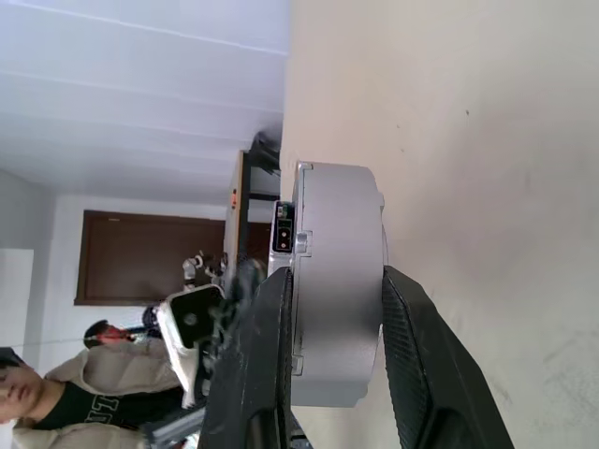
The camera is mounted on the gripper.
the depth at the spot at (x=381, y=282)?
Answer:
Approximately 9.4cm.
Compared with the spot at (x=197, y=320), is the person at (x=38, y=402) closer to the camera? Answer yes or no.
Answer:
no
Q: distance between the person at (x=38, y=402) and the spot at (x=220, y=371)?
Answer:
roughly 135.6cm
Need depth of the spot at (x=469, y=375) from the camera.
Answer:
Roughly 6.6cm.
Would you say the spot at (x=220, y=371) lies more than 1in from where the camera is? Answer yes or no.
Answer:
yes
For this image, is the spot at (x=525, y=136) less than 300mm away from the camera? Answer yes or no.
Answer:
yes
